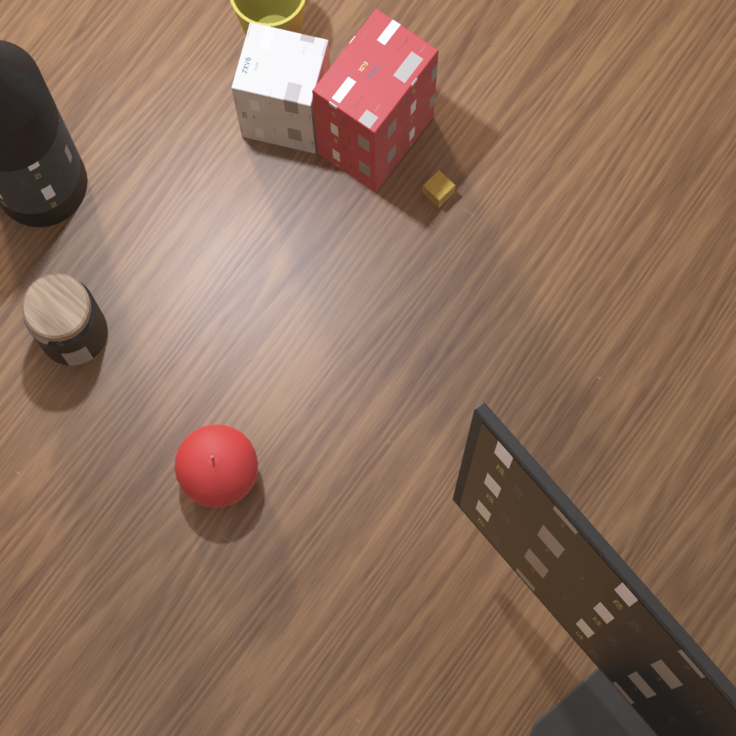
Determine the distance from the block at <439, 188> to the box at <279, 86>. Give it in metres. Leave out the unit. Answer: 0.19
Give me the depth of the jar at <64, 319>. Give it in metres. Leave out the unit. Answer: 1.57
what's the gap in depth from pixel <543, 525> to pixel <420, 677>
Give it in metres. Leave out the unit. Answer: 0.35
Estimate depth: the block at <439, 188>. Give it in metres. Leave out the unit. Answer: 1.67
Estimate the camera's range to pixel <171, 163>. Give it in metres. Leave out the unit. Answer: 1.70
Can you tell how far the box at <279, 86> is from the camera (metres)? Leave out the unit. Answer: 1.59
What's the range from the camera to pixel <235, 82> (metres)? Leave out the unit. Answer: 1.59
